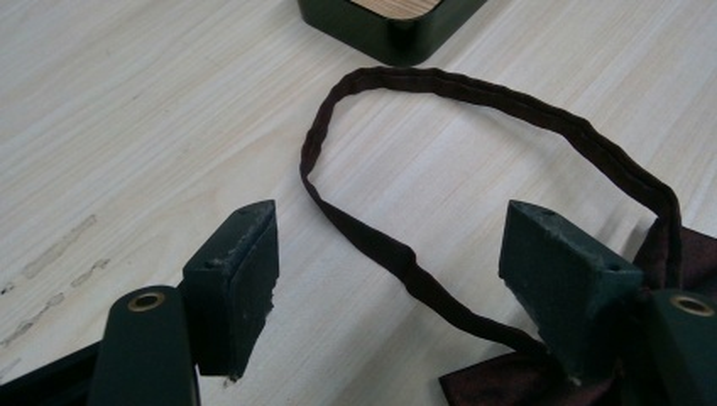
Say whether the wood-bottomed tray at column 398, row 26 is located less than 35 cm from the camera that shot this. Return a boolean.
True
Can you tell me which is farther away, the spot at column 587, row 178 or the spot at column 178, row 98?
The spot at column 178, row 98
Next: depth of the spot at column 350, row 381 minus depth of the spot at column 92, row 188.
Approximately -5.3 cm
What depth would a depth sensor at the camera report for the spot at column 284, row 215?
Approximately 17.0 cm
